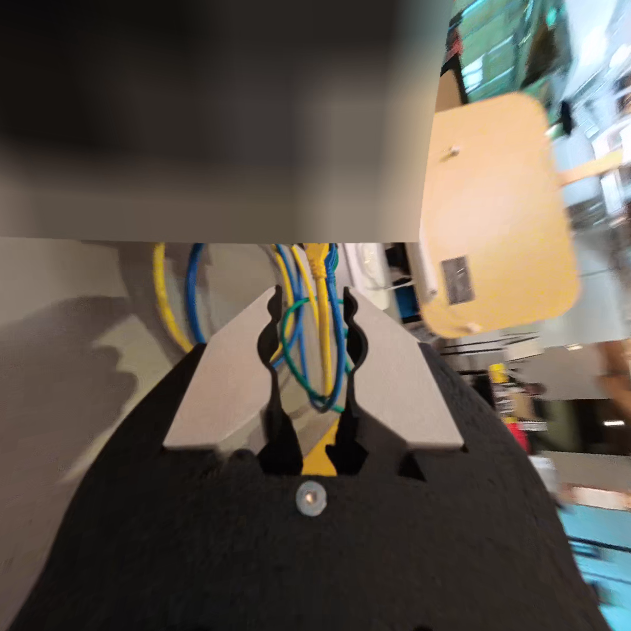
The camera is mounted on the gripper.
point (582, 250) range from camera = 490.6 centimeters.
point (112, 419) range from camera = 15.7 centimeters.
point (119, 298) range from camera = 17.3 centimeters.
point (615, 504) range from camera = 396.9 centimeters.
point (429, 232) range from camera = 40.9 centimeters.
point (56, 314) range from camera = 14.6 centimeters.
